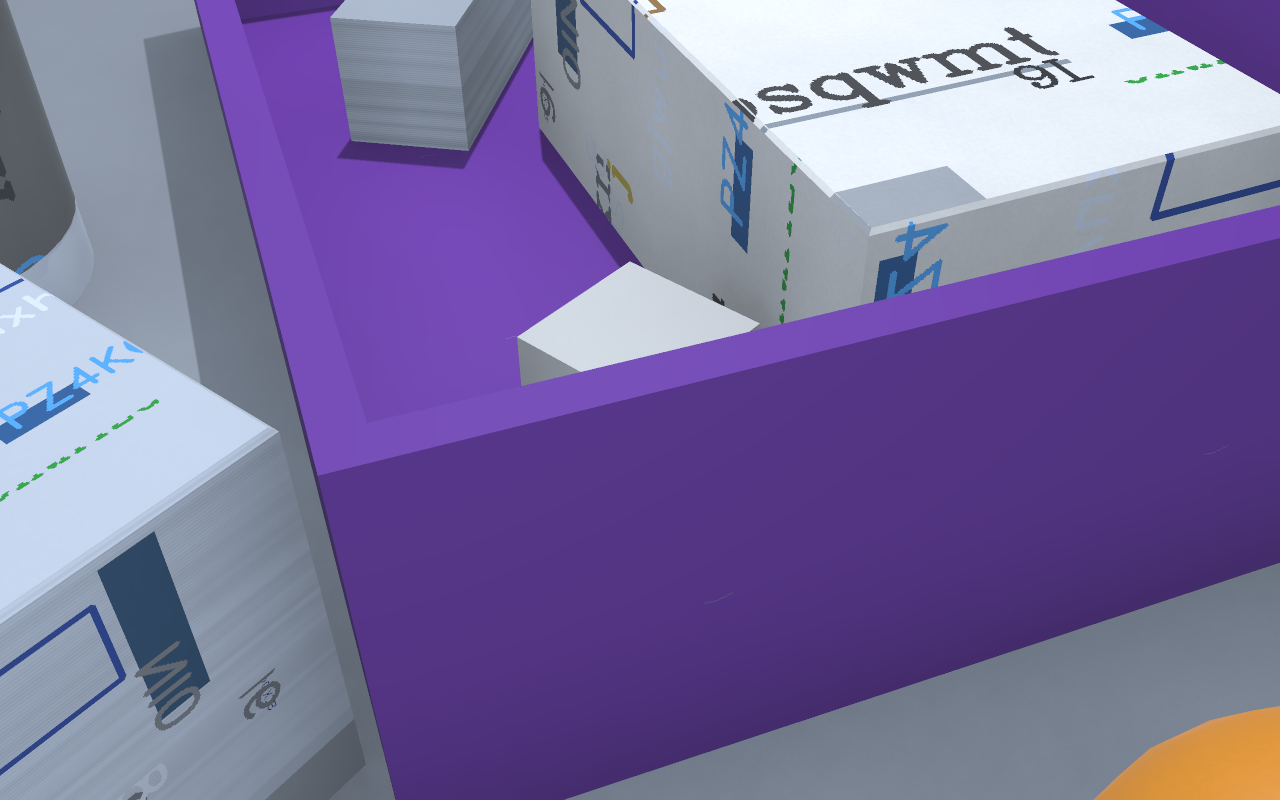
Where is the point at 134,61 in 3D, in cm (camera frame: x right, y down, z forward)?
(-15.1, -10.1, 37.6)

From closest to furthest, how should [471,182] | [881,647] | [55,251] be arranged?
[881,647] < [55,251] < [471,182]

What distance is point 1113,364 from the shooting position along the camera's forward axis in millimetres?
169

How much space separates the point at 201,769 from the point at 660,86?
0.499 feet

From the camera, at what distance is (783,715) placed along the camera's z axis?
0.194m

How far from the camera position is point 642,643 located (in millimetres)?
170

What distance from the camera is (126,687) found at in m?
0.143

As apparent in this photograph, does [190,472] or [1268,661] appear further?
[1268,661]

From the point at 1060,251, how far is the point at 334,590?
5.32 inches

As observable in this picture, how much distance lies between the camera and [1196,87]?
0.219m

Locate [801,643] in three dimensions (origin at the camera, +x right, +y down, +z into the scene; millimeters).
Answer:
(24, 36, 183)

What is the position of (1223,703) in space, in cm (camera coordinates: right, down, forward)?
(9.2, 4.8, 19.9)

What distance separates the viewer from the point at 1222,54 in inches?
10.07

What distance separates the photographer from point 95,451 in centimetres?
14.3

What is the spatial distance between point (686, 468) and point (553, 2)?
0.179 m

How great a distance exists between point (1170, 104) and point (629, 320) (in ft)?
0.327

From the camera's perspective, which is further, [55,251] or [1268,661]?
[55,251]

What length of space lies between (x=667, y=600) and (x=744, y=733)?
39 millimetres

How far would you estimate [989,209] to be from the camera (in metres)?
0.192

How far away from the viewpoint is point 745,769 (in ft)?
0.624

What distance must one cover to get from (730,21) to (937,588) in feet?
0.386

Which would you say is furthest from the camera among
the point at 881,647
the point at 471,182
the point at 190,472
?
the point at 471,182

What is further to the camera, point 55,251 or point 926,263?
point 55,251
